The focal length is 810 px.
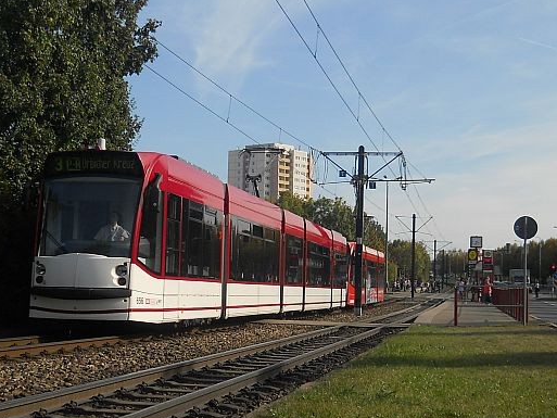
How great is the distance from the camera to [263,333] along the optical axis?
21291 mm

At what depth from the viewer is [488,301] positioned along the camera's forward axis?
2268 inches

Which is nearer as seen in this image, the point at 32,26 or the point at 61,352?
the point at 61,352

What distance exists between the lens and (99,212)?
15.4m

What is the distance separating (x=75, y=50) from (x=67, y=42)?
0.32 m

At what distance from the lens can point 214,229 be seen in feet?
62.8

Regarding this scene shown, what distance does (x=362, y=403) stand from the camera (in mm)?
9039

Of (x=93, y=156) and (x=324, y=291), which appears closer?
(x=93, y=156)

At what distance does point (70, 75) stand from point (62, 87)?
0.64 metres

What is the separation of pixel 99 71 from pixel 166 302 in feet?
41.1

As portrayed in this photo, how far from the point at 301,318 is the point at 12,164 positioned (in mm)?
13662

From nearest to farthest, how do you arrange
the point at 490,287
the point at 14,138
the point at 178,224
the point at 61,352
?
the point at 61,352
the point at 178,224
the point at 14,138
the point at 490,287

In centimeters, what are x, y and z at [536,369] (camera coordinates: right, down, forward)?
(401, 250, 1264)

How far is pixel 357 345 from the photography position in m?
18.7

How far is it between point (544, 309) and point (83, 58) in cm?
3169

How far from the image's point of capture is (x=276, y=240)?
25.5 m

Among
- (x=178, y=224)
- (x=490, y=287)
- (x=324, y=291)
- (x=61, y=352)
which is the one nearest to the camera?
(x=61, y=352)

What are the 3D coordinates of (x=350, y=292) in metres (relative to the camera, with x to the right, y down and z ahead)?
(3.53, 4.13, 40.02)

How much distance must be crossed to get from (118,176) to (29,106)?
900cm

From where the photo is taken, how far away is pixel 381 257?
168 ft

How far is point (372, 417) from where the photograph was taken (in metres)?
8.07

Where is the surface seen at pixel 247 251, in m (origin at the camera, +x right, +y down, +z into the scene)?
(-0.85, 1.15, 21.97)

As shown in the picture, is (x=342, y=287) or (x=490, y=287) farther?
(x=490, y=287)
